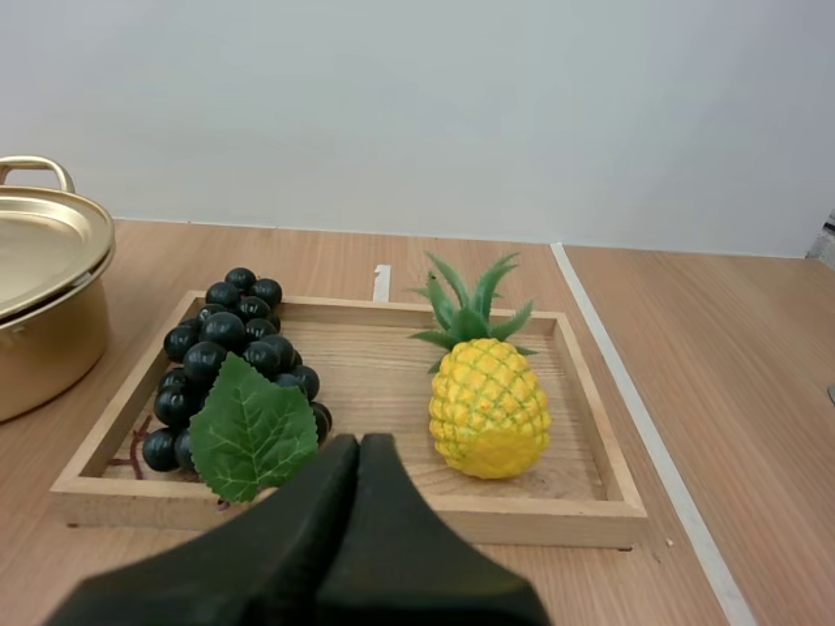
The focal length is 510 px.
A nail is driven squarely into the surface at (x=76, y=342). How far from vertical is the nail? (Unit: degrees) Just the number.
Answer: 78
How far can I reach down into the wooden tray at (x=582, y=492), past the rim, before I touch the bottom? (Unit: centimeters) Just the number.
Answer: 1.6
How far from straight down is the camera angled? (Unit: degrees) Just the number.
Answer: 55
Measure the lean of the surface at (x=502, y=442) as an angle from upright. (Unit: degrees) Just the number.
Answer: 10
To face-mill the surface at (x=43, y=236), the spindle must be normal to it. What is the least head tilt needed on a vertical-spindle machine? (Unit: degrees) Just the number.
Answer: 9
